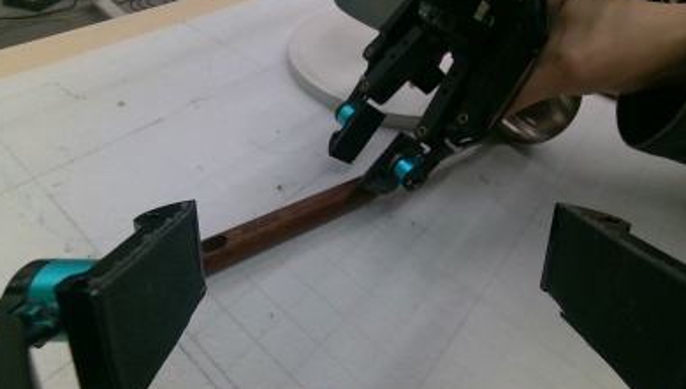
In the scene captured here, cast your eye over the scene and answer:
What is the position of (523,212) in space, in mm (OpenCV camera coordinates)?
(122, 12, 261)

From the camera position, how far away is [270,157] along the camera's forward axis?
271 mm

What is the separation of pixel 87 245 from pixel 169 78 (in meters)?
0.17

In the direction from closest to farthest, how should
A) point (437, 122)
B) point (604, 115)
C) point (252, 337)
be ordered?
point (252, 337), point (437, 122), point (604, 115)

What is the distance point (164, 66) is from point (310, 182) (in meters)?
0.19

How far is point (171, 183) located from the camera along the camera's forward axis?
0.806 ft

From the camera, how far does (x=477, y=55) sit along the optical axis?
0.645ft

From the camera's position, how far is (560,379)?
187mm

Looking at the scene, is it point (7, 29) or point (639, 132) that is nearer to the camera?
point (639, 132)

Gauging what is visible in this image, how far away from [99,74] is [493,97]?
314 millimetres

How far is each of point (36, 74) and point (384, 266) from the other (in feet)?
1.07

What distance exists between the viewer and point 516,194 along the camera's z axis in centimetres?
27.2

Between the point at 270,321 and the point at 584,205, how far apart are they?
229mm

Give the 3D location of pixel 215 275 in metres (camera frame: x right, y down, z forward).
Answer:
(-0.069, 0.044, 0.205)

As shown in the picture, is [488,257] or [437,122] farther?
[488,257]

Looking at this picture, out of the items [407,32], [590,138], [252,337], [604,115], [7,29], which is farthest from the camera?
[7,29]

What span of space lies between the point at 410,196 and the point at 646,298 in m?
0.19

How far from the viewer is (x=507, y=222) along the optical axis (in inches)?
9.95

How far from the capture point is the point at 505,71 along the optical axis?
0.19 meters

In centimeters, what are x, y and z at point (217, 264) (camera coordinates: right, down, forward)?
(-6.7, 3.7, 20.0)

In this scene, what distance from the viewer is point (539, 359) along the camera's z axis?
0.19 meters

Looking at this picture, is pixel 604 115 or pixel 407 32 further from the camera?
pixel 604 115

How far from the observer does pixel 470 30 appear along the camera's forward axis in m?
0.19
